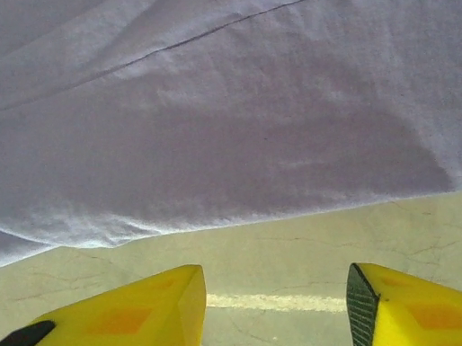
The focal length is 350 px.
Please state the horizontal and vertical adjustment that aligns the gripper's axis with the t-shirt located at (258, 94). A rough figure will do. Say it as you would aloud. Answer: one centimetre to the left, two centimetres up
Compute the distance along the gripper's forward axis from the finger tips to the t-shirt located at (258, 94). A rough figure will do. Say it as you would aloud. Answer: ten centimetres
